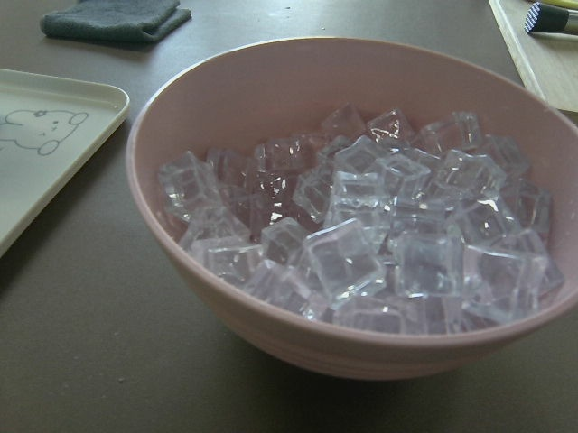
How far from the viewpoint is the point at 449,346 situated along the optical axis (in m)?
0.119

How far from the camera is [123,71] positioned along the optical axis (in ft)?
1.345

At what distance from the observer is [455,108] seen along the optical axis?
24.8 centimetres

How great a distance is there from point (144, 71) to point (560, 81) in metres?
0.404

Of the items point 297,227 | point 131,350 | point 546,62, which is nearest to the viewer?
point 297,227

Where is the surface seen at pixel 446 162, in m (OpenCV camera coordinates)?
(0.081, -0.029, 0.217)

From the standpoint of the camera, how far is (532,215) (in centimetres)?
19.6

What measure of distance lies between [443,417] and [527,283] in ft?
0.269

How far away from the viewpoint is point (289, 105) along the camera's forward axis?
0.259 m

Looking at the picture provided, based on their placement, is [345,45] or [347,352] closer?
[347,352]

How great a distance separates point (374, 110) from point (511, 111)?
79mm

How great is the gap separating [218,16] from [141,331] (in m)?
0.429

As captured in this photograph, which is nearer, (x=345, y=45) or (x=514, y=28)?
(x=345, y=45)

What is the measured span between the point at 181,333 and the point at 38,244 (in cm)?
11.2

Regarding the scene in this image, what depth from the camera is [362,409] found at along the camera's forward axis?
0.196m

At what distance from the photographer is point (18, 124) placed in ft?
1.109

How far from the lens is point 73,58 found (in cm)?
42.4

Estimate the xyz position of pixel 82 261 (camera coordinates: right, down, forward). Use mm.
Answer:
(-122, 25, 248)

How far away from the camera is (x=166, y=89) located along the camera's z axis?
7.81 inches

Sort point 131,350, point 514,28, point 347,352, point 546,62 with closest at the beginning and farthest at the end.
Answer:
point 347,352 < point 131,350 < point 546,62 < point 514,28

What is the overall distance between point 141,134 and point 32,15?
0.449m

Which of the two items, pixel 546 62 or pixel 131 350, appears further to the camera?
pixel 546 62

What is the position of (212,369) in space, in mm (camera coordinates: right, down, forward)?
(-38, 74, 206)
